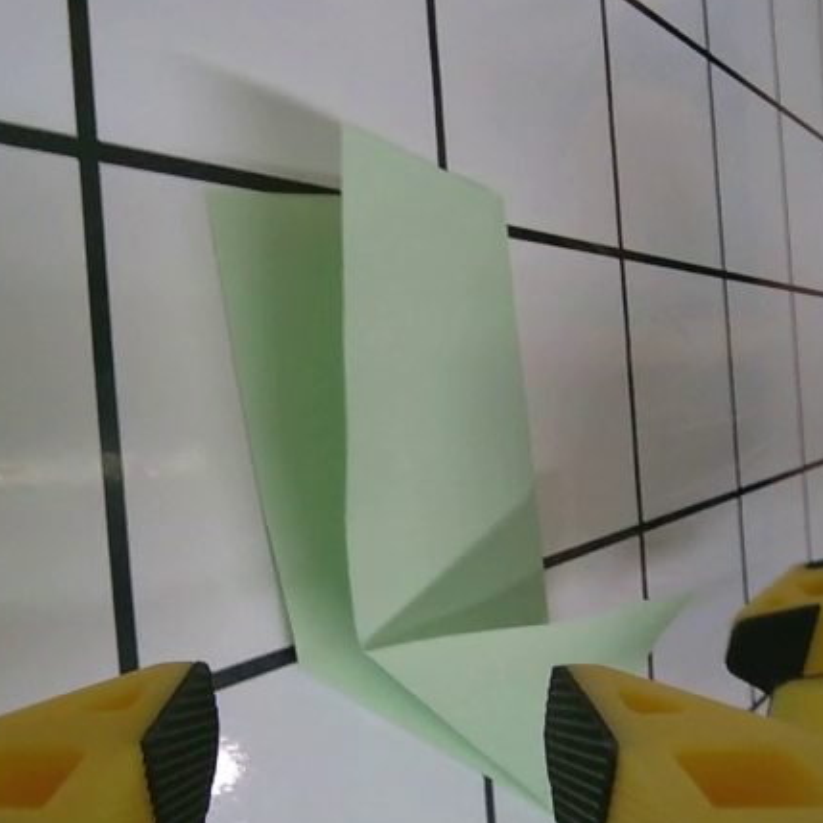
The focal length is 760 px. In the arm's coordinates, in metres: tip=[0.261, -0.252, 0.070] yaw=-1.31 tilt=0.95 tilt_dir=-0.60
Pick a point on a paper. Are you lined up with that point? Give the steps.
Paper: at (367, 294)
Spot straight below the gripper: (132, 635)
Gap right in the picture ~ 0.057 m
Gap up in the picture ~ 0.073 m
Picture right, in the arm's axes = (cos(yaw), sin(yaw)) = (cos(-1.31), sin(-1.31)) = (0.258, -0.966)
Picture up, in the arm's axes = (-sin(yaw), cos(yaw)) = (0.966, 0.258)
Move = gap right * picture right + gap up * picture up = 0.057 * (0.258, -0.966) + 0.073 * (0.966, 0.258) = (0.085, -0.036) m
Target = tip + move = (0.261, -0.252) + (0.085, -0.036) = (0.346, -0.288) m
Distance to move = sqrt(0.085**2 + (-0.036)**2) = 0.092 m
Lined up (within 0.02 m)? 0.092 >= 0.02, so no
